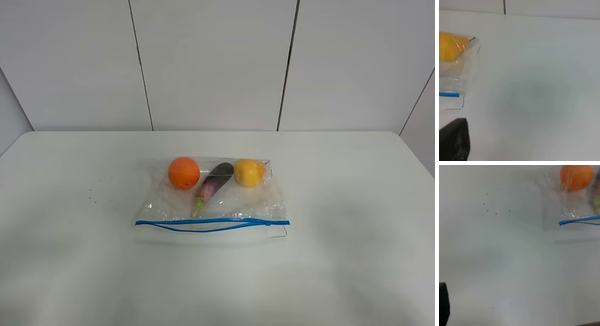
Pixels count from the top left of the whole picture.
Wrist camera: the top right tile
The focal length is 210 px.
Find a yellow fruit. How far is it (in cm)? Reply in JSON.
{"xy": [445, 46], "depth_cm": 51.3}
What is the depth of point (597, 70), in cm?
55.4
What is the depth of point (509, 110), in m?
0.451
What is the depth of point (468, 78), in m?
0.500
